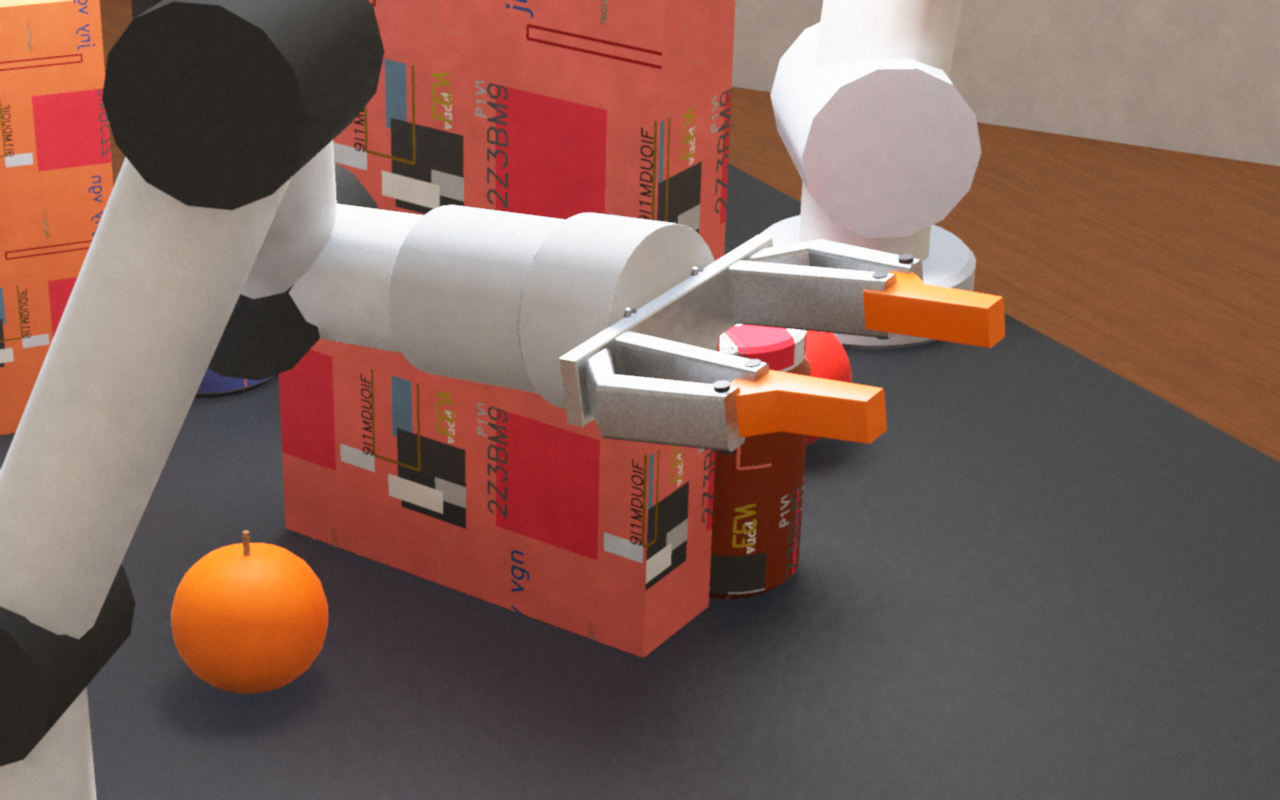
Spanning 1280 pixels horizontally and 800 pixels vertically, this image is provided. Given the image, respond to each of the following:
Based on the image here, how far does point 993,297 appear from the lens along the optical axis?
0.646 metres

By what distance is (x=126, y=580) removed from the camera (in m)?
0.749

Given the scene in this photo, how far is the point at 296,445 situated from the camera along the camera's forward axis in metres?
1.017

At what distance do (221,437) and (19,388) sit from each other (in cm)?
9.7

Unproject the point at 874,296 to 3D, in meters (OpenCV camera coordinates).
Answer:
(0.066, -0.029, 0.660)

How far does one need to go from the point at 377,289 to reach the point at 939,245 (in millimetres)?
626

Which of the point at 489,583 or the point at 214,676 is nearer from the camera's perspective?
the point at 214,676

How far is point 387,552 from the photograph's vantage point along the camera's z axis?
1.009 metres

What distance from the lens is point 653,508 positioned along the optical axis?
923 mm

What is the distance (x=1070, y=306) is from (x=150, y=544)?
2800 mm

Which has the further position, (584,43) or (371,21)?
(584,43)

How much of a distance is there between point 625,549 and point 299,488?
172mm

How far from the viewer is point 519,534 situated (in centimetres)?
96.2

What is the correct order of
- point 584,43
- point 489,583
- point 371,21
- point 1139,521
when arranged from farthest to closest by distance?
1. point 1139,521
2. point 489,583
3. point 584,43
4. point 371,21

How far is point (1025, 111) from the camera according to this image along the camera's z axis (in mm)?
4444

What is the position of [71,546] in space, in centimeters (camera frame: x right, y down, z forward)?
(-16.7, 4.3, 68.8)

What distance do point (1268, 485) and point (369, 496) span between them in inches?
16.73

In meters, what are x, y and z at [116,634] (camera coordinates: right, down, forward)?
(-0.166, 0.075, 0.744)

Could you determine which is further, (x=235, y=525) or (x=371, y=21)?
(x=235, y=525)

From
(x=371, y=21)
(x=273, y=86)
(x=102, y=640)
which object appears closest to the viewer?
(x=273, y=86)

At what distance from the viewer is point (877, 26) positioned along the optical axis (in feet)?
3.891

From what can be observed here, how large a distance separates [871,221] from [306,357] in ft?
1.142

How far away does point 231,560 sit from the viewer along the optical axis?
90.1cm
